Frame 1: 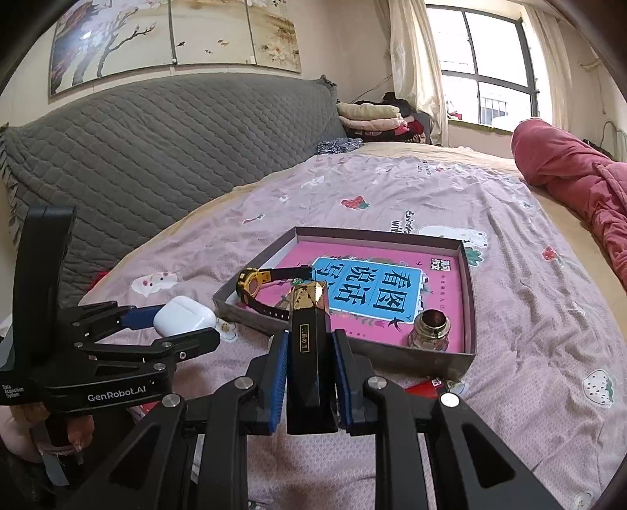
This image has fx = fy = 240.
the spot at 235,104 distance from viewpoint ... 82 cm.
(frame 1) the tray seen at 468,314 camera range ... 22 cm.
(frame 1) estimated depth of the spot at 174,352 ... 13 cm.
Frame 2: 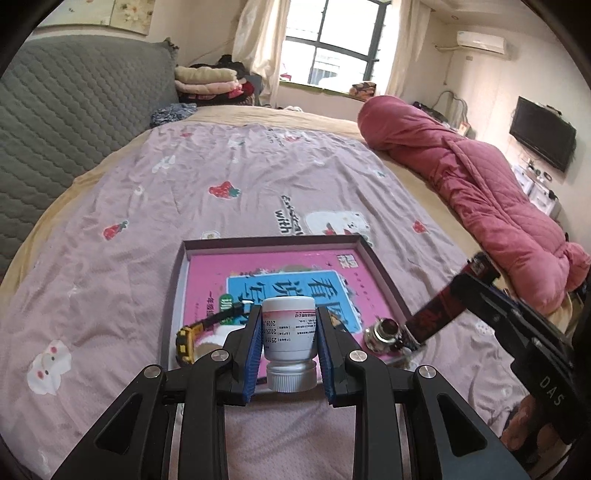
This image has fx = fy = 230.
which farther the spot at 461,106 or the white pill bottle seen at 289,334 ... The spot at 461,106.
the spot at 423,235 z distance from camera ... 48 cm.
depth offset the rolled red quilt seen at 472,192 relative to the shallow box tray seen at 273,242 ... 25 cm.
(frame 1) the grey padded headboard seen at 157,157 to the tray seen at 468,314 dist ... 88 cm.
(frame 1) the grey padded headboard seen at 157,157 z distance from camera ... 59 cm.
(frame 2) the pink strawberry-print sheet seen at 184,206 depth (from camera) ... 43 cm.
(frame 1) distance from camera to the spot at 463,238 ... 39 cm.
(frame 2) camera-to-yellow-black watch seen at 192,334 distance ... 22 cm.
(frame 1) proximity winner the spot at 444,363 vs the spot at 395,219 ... The spot at 444,363.
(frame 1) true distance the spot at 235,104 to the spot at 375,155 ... 76 cm.
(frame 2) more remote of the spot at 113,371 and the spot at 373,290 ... The spot at 373,290.
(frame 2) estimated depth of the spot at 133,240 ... 33 cm.
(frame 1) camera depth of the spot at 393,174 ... 72 cm.
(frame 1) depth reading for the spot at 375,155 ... 115 cm.
